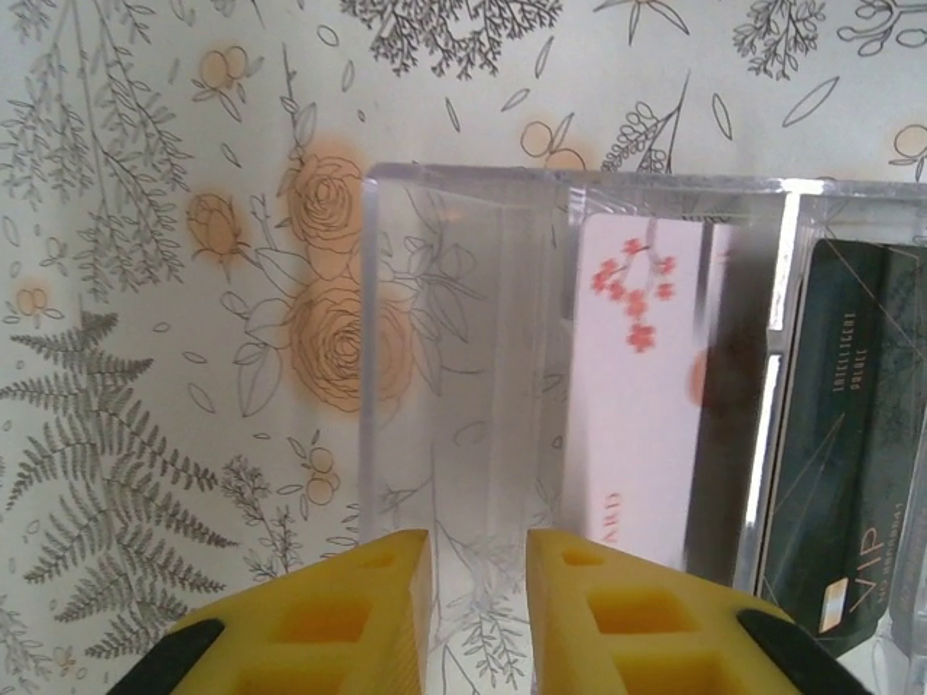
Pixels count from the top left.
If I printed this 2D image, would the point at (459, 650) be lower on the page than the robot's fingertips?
yes

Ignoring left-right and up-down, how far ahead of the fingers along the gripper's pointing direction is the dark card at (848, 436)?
2.0 centimetres

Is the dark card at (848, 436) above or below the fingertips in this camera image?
above

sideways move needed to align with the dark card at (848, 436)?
right: 7.1 centimetres

